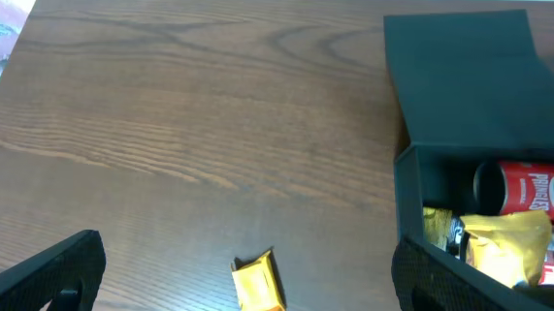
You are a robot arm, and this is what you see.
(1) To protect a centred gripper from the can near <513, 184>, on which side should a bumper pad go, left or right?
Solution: right
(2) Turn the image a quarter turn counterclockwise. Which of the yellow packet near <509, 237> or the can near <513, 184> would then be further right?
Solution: the yellow packet
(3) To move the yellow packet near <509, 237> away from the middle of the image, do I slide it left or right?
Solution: right
